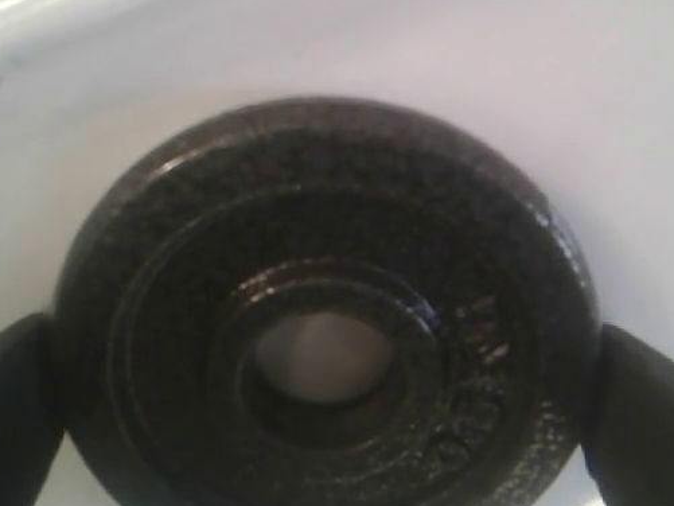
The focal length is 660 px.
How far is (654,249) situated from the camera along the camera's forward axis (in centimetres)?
12.2

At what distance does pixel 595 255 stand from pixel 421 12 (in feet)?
0.176

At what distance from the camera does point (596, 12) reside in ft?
0.348

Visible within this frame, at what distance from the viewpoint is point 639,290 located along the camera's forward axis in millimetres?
125

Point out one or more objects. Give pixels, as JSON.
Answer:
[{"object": "black plate", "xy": [337, 201]}]

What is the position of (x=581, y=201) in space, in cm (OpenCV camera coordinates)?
(4.3, -0.9, 11.8)

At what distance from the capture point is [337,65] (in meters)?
0.108

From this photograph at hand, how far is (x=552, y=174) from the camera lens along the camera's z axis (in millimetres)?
116

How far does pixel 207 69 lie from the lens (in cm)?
10.8

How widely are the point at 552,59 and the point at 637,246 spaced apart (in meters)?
0.038

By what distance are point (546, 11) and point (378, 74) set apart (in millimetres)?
28

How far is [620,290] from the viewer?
0.125 meters

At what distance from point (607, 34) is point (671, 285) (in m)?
0.048

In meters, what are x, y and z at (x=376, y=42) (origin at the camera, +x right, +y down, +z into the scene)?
(0.006, -0.034, 0.107)

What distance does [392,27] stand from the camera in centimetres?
10.6
